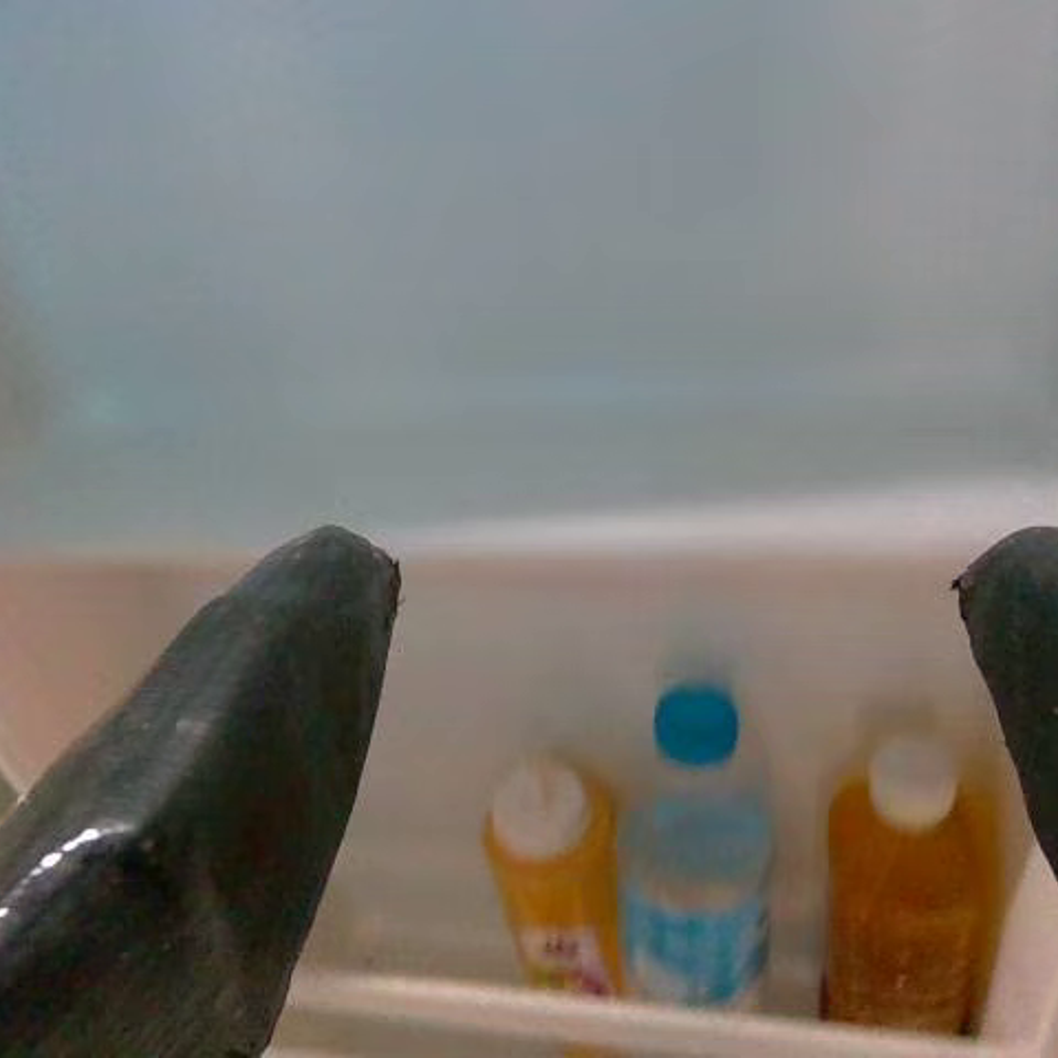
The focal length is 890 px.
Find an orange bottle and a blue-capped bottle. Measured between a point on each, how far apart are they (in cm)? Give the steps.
Orange bottle: pixel (909, 884), depth ≈ 30.6 cm
Blue-capped bottle: pixel (693, 871), depth ≈ 32.0 cm
Offset across the image ≈ 7.3 cm
Depth offset = 32.0 − 30.6 = 1.4 cm
Straight-line distance = √(offset across the image² + depth offset²) = √(7.3² + 1.4²) = 7.4 cm
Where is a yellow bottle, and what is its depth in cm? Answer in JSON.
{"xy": [554, 871], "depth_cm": 34.8}
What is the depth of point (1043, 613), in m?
0.084
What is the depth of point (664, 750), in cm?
31.4
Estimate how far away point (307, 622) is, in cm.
7.6
